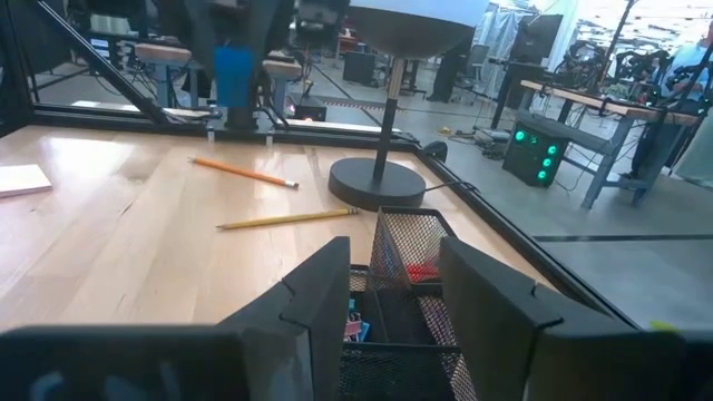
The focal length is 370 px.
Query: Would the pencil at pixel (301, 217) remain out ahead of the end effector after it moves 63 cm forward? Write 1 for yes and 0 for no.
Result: 0
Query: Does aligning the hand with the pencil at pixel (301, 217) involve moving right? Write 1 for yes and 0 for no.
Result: 0
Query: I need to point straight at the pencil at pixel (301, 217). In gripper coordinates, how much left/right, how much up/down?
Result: left 7.8 cm, down 13.0 cm
